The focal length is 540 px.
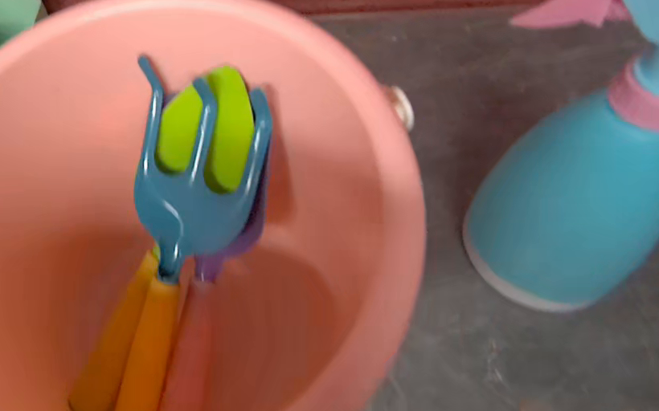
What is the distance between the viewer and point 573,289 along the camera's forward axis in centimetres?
37.0

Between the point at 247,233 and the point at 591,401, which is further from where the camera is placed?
the point at 591,401

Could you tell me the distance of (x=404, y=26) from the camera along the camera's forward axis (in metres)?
0.501

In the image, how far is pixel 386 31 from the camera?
1.631 ft

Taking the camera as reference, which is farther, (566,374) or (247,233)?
(566,374)

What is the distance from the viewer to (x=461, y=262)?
40.5 centimetres

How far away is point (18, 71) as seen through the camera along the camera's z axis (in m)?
0.234

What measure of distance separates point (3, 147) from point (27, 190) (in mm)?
29

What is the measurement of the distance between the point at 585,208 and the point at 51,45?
10.75 inches

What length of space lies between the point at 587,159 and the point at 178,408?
0.761 feet

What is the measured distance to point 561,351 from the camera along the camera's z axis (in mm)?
386

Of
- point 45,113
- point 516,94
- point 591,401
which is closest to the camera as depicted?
point 45,113

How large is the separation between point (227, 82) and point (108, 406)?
18.7 centimetres

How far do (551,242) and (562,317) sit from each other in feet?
0.237

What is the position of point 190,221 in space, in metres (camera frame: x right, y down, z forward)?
(-0.074, 0.009, 0.287)

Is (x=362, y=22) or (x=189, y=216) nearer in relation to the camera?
(x=189, y=216)

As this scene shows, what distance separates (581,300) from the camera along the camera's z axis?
15.15 inches

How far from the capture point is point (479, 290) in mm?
398

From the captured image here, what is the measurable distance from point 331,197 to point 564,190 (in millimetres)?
122

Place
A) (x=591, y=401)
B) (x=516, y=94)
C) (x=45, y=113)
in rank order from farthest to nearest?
(x=516, y=94)
(x=591, y=401)
(x=45, y=113)

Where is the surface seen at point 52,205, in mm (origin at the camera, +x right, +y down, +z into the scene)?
(-155, 1, 279)

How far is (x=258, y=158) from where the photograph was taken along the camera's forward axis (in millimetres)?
280

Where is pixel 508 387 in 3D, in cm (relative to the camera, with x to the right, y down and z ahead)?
(9.2, 9.5, 37.2)
